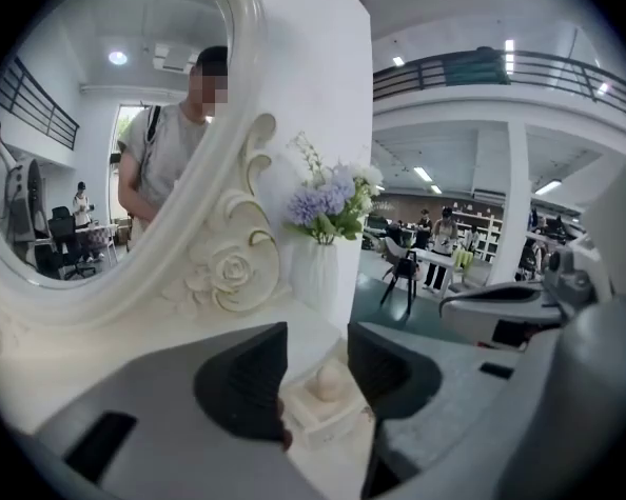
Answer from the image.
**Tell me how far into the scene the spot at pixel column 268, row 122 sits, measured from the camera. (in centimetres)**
18.8 centimetres from the camera.

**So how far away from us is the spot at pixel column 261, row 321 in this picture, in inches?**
That's 10.3 inches.

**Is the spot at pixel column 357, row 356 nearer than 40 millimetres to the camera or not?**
no

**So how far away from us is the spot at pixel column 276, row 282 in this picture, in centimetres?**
Maybe 28.1 centimetres.

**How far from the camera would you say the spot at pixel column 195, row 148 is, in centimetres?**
15.1 centimetres.

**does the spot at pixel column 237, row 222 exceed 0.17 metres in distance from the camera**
yes

